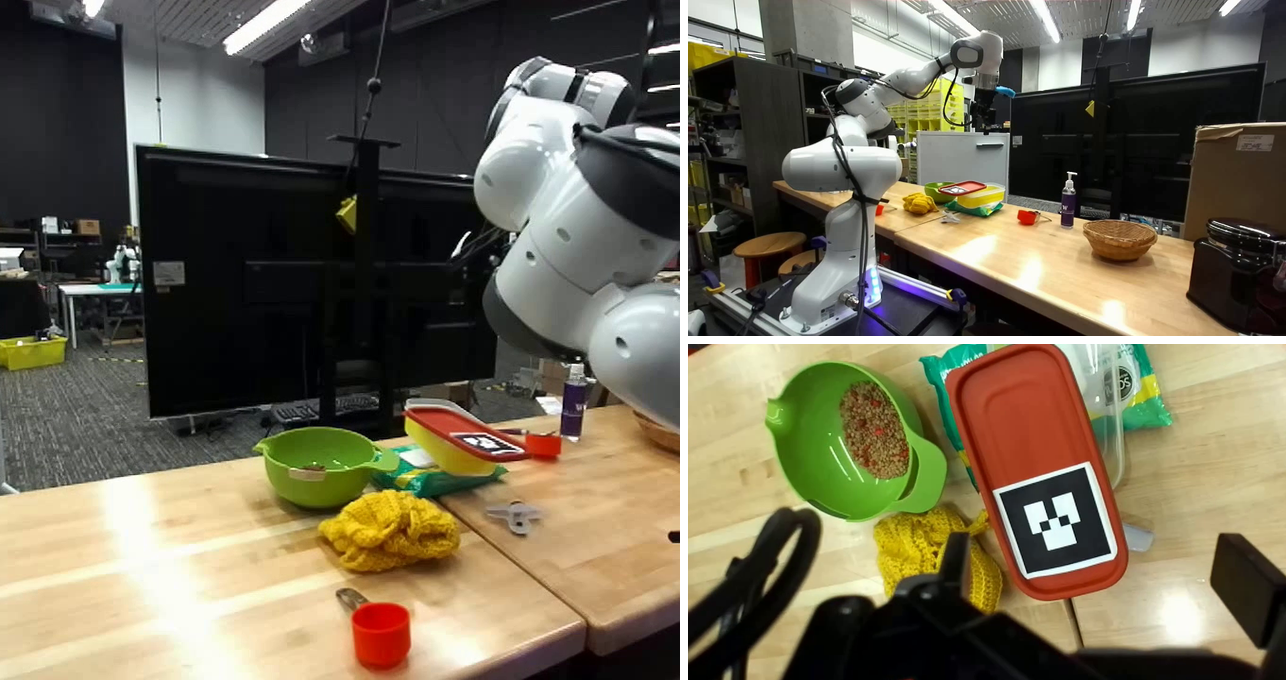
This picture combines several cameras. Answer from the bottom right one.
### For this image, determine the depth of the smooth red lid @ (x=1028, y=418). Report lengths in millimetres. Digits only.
399

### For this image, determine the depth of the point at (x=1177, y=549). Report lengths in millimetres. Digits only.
499

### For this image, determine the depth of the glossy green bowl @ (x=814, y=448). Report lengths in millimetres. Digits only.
596

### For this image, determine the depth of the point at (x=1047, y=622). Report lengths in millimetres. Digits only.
579

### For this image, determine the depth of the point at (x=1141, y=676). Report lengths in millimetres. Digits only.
88

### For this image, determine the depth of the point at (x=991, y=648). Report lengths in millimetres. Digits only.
88

